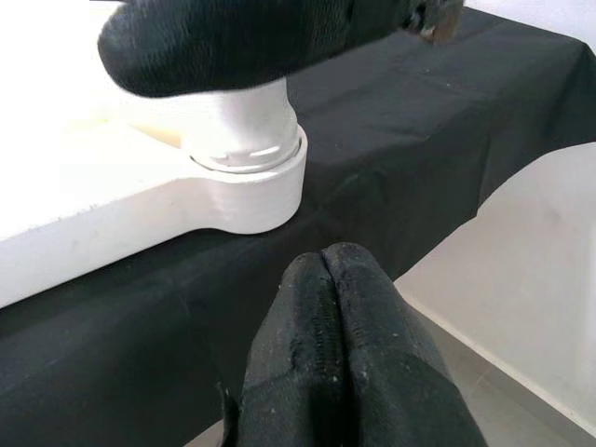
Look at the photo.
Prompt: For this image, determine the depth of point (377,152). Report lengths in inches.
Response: 10.4 in

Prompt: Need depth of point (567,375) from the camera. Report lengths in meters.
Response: 0.736 m

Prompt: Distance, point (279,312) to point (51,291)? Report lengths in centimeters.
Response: 15.7 cm

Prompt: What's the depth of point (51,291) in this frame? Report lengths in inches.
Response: 7.0 in

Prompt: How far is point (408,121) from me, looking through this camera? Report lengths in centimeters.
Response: 29.2 cm

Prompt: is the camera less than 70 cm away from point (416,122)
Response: Yes

